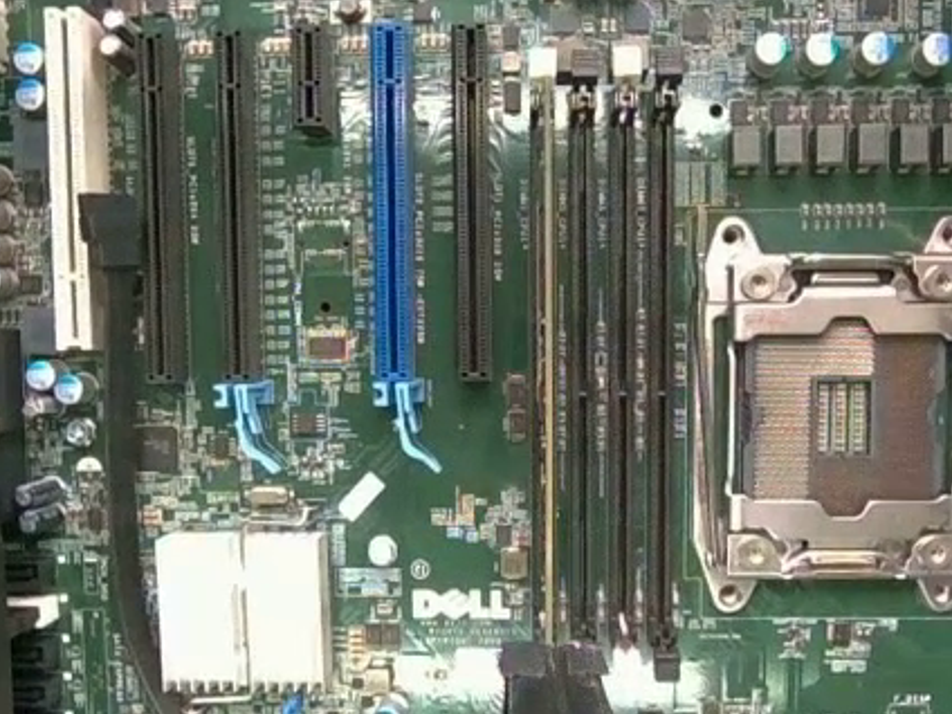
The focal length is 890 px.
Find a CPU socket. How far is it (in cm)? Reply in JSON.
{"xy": [840, 403], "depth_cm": 23.1}
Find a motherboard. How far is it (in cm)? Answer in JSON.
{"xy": [587, 304], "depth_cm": 23.2}
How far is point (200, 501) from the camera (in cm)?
24.3
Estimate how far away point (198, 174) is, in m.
0.238
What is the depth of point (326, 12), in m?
0.233
